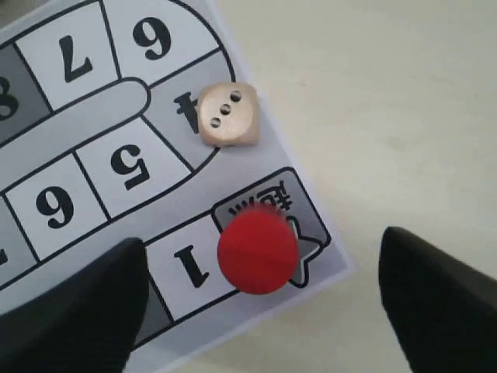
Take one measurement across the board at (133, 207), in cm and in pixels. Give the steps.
True size ≈ 21.4 cm
Edge pixels: (31, 15), (207, 347)
Apparent size = sqrt((207 - 31)^2 + (347 - 15)^2) = 376 px
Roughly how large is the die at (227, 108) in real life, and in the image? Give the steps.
True size ≈ 3.1 cm
Edge pixels: (227, 83), (229, 145)
Apparent size = sqrt((229 - 227)^2 + (145 - 83)^2) = 62 px
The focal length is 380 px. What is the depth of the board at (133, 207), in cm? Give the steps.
Depth = focal length * true size / apparent size = 380 * 21.4 / 376 = 21.6 cm
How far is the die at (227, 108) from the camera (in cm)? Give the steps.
Depth = focal length * true size / apparent size = 380 * 3.1 / 62 = 19.0 cm
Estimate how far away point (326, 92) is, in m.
0.217
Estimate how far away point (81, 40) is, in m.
0.221
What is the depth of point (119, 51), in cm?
22.1
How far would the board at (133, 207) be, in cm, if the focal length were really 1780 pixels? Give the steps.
Depth = focal length * true size / apparent size = 1780 * 21.4 / 376 = 101.3 cm
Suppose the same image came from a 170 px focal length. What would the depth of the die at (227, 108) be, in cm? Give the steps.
Depth = focal length * true size / apparent size = 170 * 3.1 / 62 = 8.5 cm
